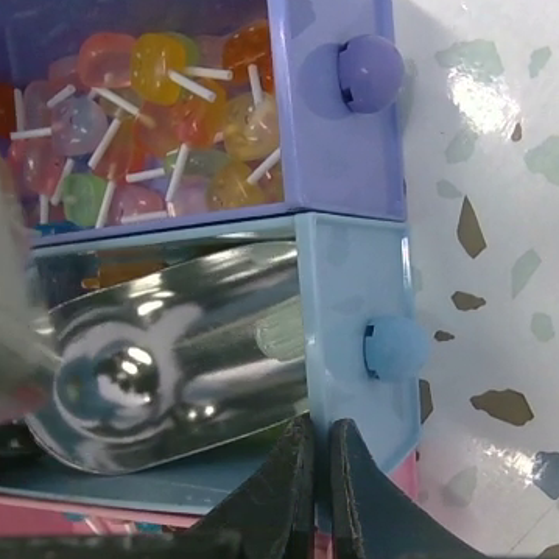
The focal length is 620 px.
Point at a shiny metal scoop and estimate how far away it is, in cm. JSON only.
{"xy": [182, 358], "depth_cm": 18.3}
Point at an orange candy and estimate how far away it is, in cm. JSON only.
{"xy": [248, 47], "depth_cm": 18.7}
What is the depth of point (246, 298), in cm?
17.2
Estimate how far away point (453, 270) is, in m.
0.196
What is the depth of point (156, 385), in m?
0.187
